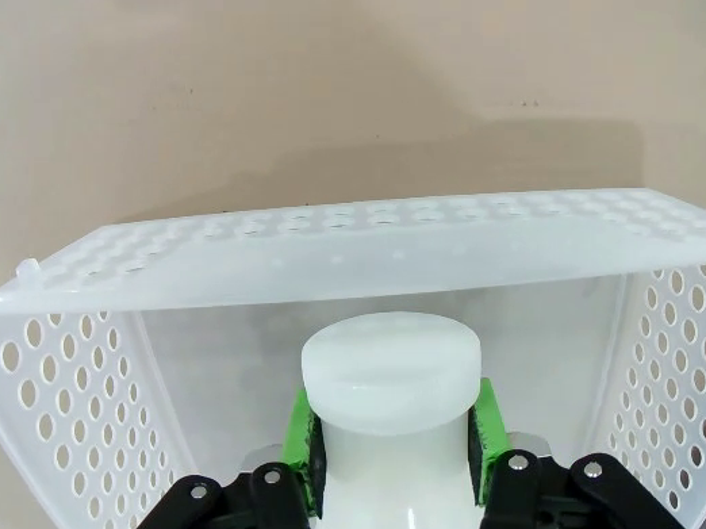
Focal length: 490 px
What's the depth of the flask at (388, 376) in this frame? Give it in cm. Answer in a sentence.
The flask at (388, 376) has a depth from the camera of 12.3 cm.
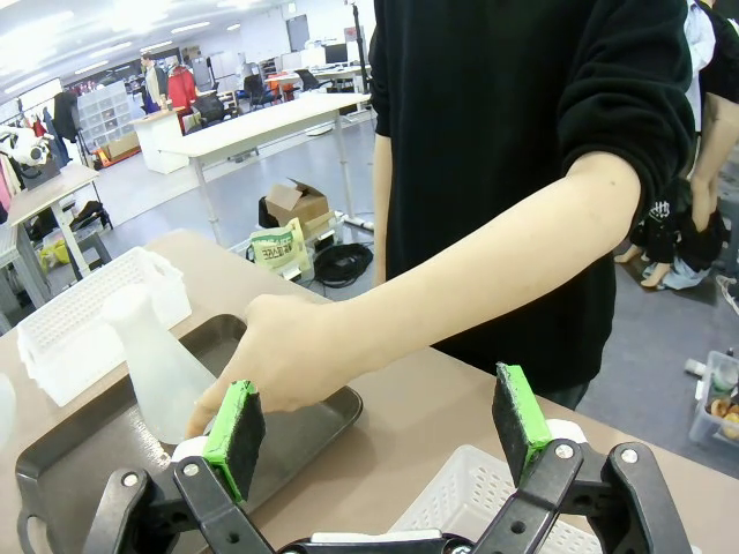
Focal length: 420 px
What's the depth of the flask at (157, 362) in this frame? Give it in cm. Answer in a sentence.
The flask at (157, 362) has a depth from the camera of 36.7 cm.
